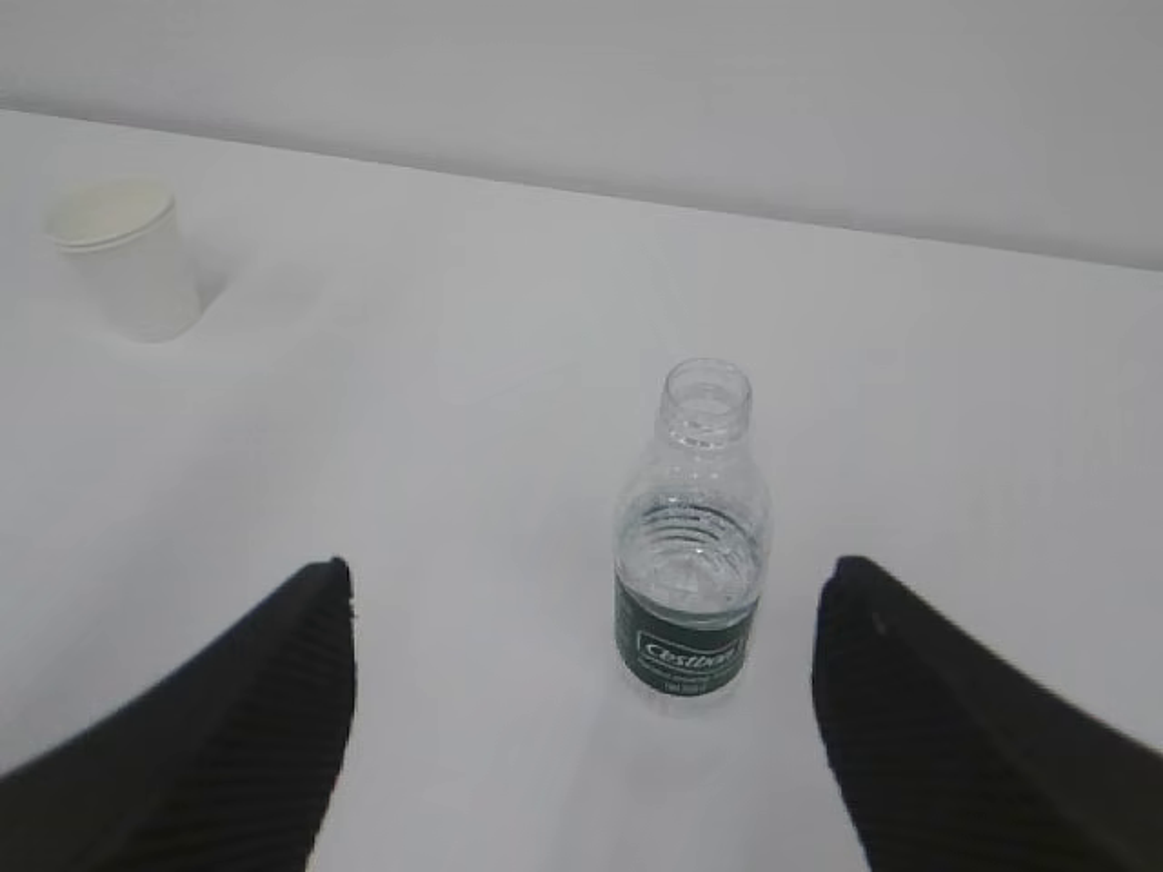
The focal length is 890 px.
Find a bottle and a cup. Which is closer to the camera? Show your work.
Bottle: at (693, 538), depth ≈ 31.7 cm
Cup: at (128, 257), depth ≈ 52.2 cm
Comparison: 31.7 < 52.2
Closer: bottle
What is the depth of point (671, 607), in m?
0.33
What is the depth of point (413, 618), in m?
0.43
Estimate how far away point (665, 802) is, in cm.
36.4
